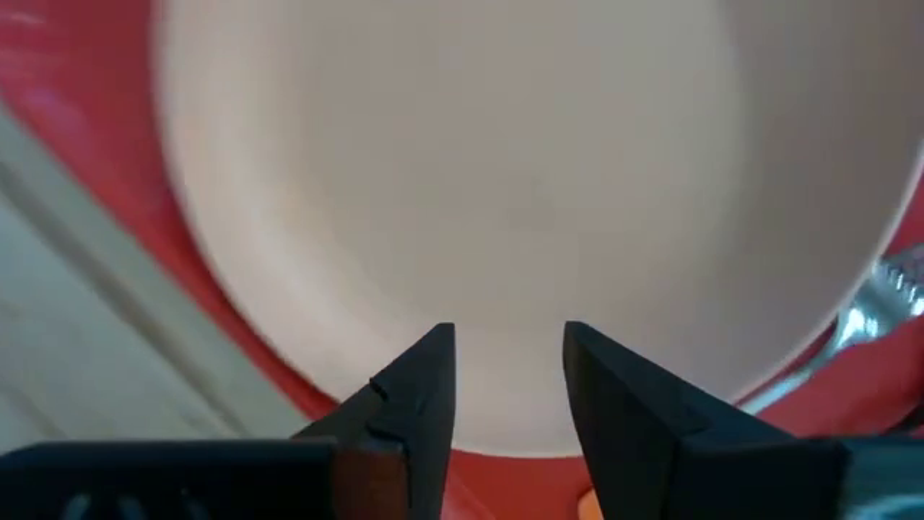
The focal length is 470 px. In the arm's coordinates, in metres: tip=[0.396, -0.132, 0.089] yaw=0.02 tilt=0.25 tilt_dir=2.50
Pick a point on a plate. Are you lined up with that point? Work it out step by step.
Plate: pixel (462, 174)
Spot straight below the gripper: (538, 262)
Offset right in the picture ≈ -0.032 m
Offset up in the picture ≈ 0.037 m
Picture right, in the arm's axes = (cos(yaw), sin(yaw)) = (cos(0.02), sin(0.02)) = (1.000, 0.020)
Picture up, in the arm's axes = (-sin(yaw), cos(yaw)) = (-0.020, 1.000)
Move = offset right * picture right + offset up * picture up = -0.032 * (1.000, 0.020) + 0.037 * (-0.020, 1.000) = (-0.033, 0.036) m
New position = tip + move = (0.396, -0.132) + (-0.033, 0.036) = (0.363, -0.096) m
Distance to move = sqrt((-0.033)^2 + 0.036^2) = 0.049 m
Lined up (within 0.02 m)? 0.049 >= 0.02, so no
